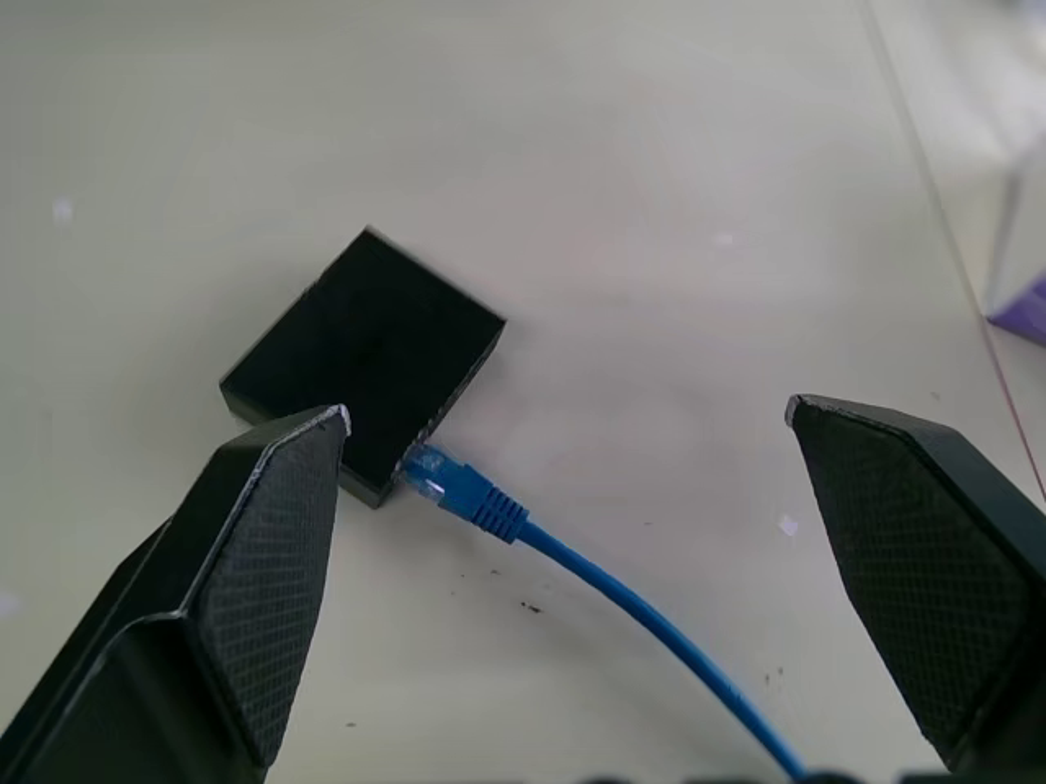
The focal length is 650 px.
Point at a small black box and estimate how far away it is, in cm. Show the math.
Pixel: (383, 338)
Edges: (290, 309), (441, 418)
Apparent size = √((441 − 290)² + (418 − 309)²) = 186 px
Actual size ≈ 4.7 cm
Distance from the camera = focal length × actual size / apparent size = 650 × 4.7 / 186 = 16.4 cm
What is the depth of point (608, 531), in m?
0.175
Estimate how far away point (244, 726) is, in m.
0.064
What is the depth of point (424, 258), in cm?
20.2
